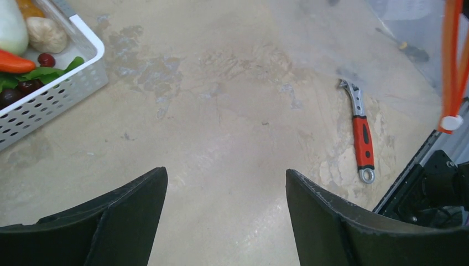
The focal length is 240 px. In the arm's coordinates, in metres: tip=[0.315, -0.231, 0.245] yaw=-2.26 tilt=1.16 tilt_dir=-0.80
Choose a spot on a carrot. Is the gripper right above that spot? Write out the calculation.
Carrot: at (15, 65)
Where the gripper would land: (193, 194)
Offset right in the image: about -0.219 m
Offset up in the image: about 0.136 m
Image right, in the arm's axes = (cos(yaw), sin(yaw)) = (cos(-2.26), sin(-2.26)) = (-0.636, -0.772)
Image up, in the arm's axes = (-sin(yaw), cos(yaw)) = (0.772, -0.636)
Move = offset right * image right + offset up * image up = -0.219 * (-0.636, -0.772) + 0.136 * (0.772, -0.636) = (0.244, 0.083) m
Goal = tip + move = (0.315, -0.231) + (0.244, 0.083) = (0.559, -0.148) m
Distance to move = sqrt(0.244^2 + 0.083^2) = 0.258 m
Lined up (within 0.02 m)? 0.258 >= 0.02, so no
